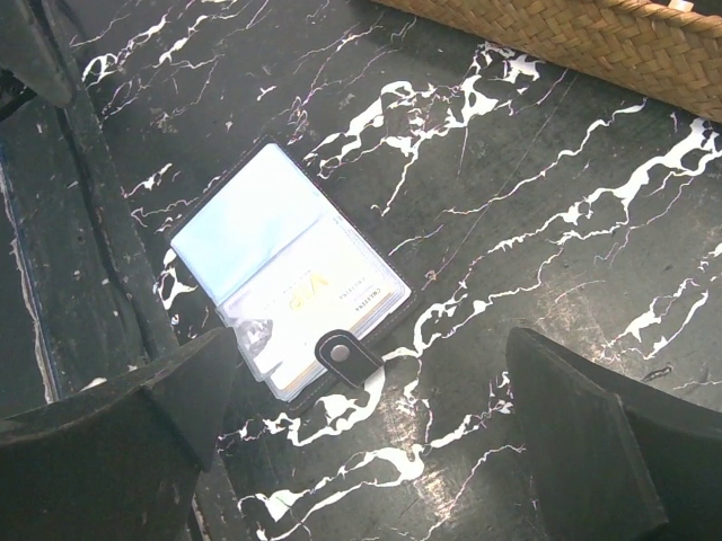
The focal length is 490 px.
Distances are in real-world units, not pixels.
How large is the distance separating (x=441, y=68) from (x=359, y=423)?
8.70 inches

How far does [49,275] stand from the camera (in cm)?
37.7

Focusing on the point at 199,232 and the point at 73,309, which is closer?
the point at 199,232

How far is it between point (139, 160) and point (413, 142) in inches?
8.37

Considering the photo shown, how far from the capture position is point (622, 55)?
23.7cm

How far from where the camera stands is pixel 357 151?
0.31 m

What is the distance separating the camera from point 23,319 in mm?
371

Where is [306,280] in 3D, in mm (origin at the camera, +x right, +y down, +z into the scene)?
(-32, 6, 289)

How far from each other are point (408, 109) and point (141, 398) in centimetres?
25.6

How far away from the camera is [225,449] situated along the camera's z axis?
0.956 feet

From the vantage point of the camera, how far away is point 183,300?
1.076ft

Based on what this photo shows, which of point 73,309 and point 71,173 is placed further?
point 71,173

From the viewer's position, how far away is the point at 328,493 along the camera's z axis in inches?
10.39

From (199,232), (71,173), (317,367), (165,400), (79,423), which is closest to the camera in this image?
(79,423)

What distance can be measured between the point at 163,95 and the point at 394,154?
20.2cm

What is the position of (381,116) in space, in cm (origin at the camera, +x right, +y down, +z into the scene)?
(1.3, -9.8, 31.2)

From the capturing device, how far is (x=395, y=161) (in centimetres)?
30.1

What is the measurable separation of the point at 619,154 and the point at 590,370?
20.0 centimetres

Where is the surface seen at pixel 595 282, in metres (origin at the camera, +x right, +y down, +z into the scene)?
(0.120, 0.006, 0.246)

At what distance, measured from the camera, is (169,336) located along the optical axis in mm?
327

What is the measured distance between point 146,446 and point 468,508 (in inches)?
7.47

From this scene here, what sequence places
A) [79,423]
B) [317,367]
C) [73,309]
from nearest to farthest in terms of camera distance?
[79,423]
[317,367]
[73,309]

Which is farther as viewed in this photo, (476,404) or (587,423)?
(476,404)
